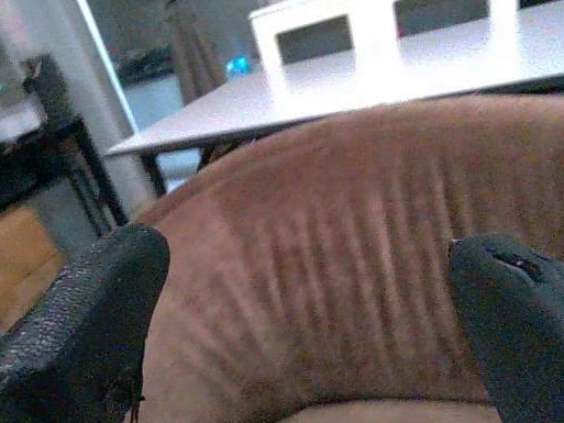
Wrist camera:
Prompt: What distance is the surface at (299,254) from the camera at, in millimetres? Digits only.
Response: 598

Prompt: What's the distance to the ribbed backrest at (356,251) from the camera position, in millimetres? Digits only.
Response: 580

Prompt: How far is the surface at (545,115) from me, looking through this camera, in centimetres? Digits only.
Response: 52

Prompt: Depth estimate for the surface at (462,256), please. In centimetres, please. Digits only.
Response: 10

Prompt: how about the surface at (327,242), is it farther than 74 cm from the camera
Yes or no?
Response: no

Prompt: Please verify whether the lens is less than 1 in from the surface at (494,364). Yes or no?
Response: no

